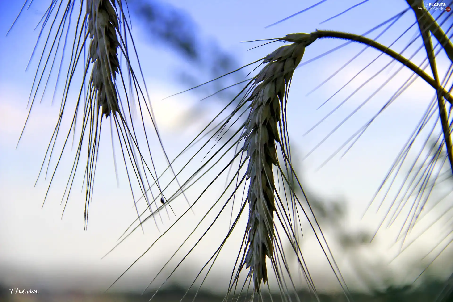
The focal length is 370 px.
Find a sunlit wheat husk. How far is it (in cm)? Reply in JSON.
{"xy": [265, 153], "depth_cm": 13.9}
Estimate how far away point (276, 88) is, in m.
0.139
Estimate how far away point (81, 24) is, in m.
0.137
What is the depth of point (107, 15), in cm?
13.2
